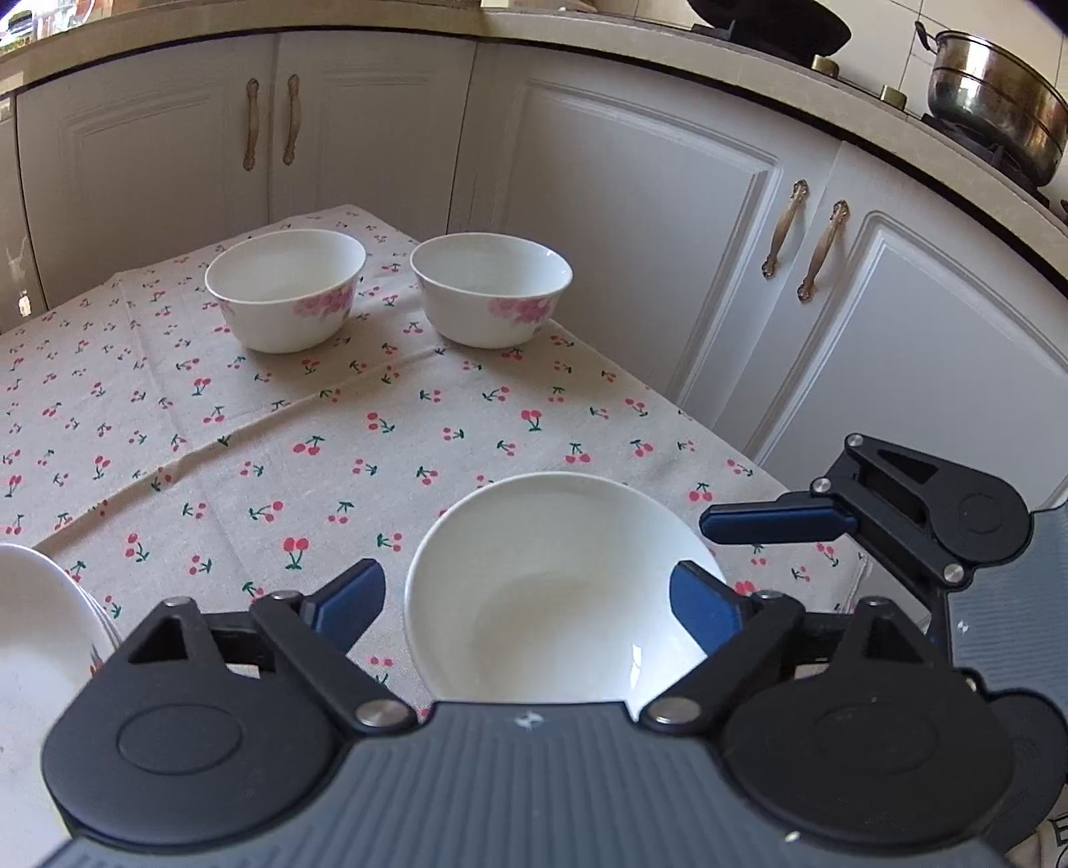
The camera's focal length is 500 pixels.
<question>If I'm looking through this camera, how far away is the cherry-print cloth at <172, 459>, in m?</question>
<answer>0.219 m</answer>
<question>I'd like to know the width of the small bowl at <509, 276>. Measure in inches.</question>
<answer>3.5 in</answer>
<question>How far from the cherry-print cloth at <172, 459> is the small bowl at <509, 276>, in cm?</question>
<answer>26.6 cm</answer>
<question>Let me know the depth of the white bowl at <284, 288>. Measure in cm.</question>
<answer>32.3 cm</answer>
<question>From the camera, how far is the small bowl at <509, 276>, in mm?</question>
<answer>363 mm</answer>
